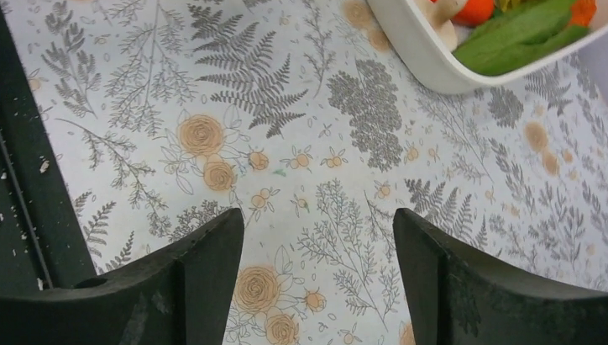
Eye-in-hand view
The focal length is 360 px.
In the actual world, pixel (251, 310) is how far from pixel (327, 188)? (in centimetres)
13.3 centimetres.

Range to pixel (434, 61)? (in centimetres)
36.8 centimetres.

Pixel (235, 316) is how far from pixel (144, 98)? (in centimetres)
20.8 centimetres.

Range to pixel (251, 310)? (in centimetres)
31.4 centimetres.

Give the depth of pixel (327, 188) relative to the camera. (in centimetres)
36.3 centimetres.

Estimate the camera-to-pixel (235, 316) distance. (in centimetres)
30.9 centimetres.

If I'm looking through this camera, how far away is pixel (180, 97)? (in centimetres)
34.1 centimetres.

